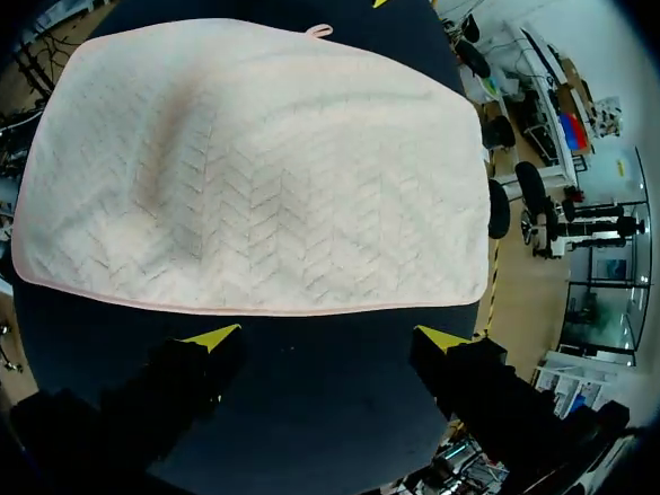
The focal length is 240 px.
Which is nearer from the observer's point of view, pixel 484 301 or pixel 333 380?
pixel 333 380

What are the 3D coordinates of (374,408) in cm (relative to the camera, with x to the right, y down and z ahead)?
(5.4, 19.8, 24.0)

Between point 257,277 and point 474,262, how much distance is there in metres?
0.280

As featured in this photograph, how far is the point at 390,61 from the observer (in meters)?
0.249

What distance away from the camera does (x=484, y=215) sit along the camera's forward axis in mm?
299

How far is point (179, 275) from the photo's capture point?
0.547 ft

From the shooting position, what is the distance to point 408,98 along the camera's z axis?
255 mm

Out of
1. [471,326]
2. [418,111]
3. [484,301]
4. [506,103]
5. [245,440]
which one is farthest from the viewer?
[506,103]

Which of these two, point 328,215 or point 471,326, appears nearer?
point 328,215

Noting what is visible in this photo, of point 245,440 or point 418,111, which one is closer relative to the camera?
point 245,440

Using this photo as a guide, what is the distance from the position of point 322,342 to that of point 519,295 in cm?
211.8

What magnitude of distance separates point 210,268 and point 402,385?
257 millimetres

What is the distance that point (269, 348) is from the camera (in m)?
0.201

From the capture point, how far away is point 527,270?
1598 mm

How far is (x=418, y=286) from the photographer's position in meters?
0.250

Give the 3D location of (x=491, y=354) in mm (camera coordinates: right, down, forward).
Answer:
(55, 37, 62)

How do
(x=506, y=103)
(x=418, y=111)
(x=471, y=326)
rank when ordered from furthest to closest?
(x=506, y=103) > (x=471, y=326) > (x=418, y=111)

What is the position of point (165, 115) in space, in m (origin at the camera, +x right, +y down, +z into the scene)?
(-0.158, -0.128, 0.162)

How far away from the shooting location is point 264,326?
20.0 cm

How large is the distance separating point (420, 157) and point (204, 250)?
0.823 ft

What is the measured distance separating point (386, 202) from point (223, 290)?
176mm

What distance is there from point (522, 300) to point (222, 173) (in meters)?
2.331

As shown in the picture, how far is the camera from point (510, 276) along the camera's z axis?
4.780 ft
